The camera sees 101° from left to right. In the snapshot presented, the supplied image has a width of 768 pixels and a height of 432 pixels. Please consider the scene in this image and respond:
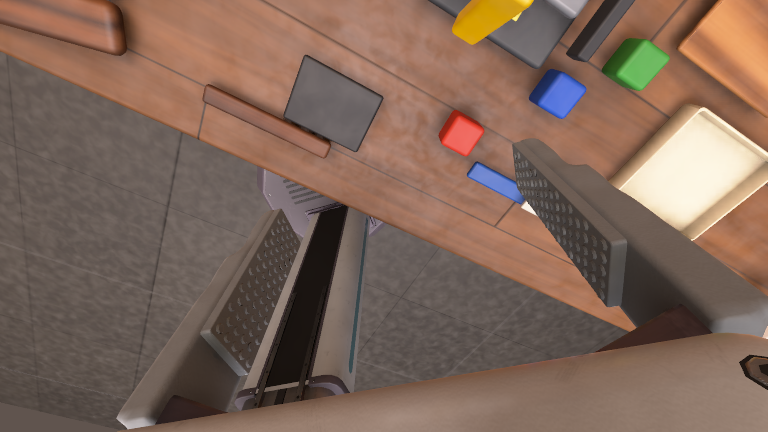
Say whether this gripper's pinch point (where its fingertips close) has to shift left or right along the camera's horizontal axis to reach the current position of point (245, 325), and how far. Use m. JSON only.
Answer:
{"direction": "left", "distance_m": 0.051}

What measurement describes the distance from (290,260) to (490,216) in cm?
44.9

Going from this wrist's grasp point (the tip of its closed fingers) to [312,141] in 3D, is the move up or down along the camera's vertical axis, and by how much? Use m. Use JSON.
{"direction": "up", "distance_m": 0.098}

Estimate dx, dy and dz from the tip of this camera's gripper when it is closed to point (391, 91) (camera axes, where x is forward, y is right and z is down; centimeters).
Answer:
(28.8, 0.5, -16.1)

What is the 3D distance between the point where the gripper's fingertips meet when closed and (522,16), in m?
0.345

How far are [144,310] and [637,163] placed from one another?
2254 mm

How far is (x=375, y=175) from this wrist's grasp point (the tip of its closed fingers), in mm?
358

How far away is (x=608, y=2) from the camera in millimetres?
328

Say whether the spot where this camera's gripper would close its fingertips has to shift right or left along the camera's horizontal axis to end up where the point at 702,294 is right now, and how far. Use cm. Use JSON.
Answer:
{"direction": "right", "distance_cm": 5.0}

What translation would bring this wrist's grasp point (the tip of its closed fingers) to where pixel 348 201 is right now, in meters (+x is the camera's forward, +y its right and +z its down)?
(0.378, -0.064, -0.016)

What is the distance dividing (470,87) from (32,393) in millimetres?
3479

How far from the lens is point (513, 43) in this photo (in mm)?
379

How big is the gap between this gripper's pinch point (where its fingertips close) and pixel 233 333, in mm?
83

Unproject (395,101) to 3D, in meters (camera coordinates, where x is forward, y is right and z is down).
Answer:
(0.441, 0.016, -0.158)

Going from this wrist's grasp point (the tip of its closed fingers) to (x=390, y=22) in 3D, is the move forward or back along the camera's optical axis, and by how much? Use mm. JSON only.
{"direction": "forward", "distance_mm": 247}

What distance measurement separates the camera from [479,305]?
173.8cm

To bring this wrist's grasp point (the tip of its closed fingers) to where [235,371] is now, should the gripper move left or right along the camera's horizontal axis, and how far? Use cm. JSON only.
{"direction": "left", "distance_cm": 5.2}

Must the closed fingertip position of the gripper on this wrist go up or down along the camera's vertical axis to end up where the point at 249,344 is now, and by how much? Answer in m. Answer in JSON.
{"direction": "down", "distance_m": 0.050}

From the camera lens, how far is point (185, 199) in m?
1.422

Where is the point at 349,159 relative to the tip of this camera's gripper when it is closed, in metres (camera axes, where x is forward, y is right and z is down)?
(0.340, -0.058, -0.078)
